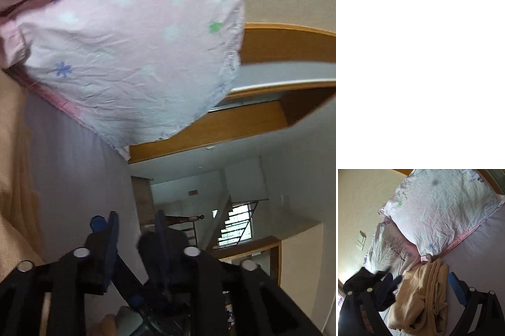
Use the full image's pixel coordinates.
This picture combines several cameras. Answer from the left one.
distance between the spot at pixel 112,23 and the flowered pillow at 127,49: 4 cm
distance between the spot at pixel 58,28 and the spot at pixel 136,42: 9 cm
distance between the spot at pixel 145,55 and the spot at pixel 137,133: 20 cm
